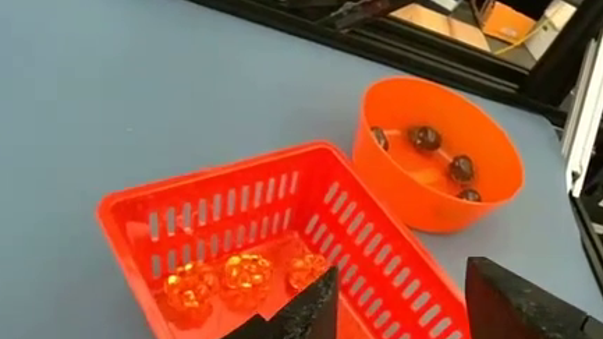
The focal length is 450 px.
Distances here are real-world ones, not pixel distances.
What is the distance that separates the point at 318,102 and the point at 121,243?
0.705 feet

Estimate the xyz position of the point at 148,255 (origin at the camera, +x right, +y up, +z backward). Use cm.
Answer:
(-6.3, -3.6, -19.3)

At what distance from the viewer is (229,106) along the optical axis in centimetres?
31.3

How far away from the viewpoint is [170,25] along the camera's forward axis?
14.11 inches

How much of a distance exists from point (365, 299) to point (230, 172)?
92 millimetres

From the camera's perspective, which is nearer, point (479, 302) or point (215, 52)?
point (479, 302)

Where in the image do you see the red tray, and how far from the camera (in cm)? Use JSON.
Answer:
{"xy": [361, 246], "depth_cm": 22.0}

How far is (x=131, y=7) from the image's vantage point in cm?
35.9

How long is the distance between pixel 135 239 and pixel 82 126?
0.370ft

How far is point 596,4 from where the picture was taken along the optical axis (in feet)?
1.209

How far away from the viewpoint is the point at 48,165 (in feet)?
0.794

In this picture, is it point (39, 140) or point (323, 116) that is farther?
point (323, 116)

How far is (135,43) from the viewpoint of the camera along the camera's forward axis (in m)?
0.332

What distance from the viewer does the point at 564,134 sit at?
38.5cm

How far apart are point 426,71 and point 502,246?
192 mm

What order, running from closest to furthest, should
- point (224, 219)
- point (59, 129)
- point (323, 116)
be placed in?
1. point (224, 219)
2. point (59, 129)
3. point (323, 116)

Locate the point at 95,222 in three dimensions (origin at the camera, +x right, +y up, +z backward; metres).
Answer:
(-0.098, -0.026, -0.227)

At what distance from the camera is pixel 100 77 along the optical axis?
298mm
